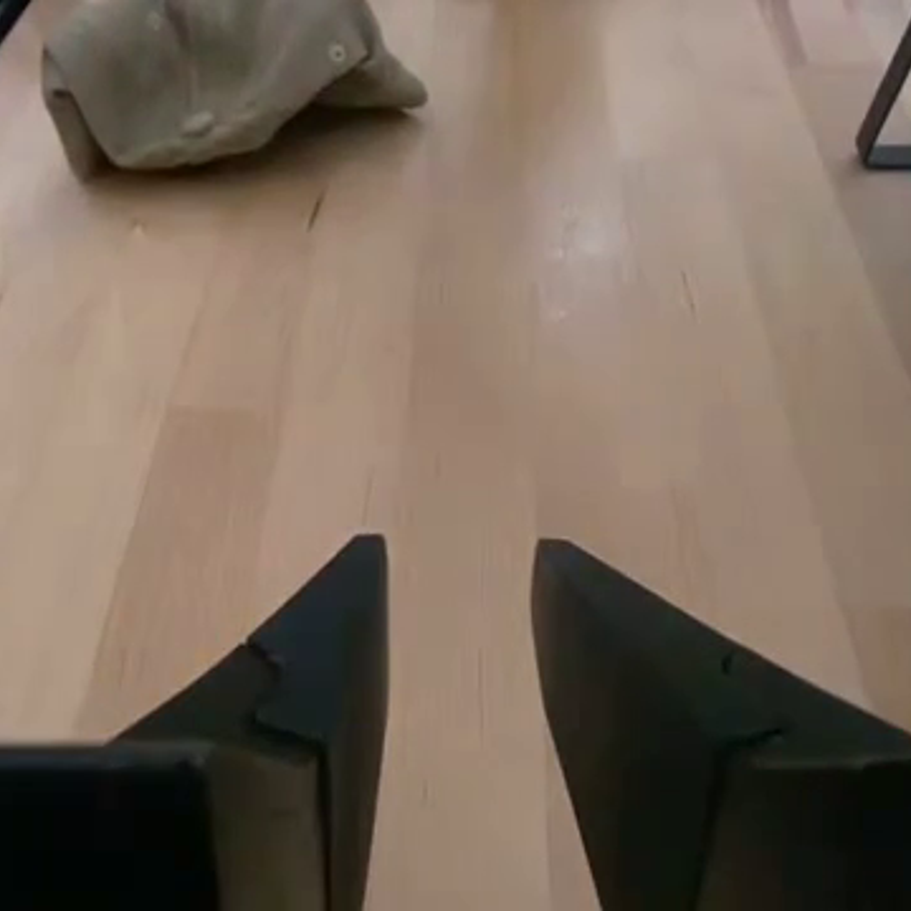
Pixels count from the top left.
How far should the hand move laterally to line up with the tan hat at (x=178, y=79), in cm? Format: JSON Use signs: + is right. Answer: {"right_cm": -10.8}
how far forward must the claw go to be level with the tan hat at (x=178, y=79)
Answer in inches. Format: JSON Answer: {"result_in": 13.3}
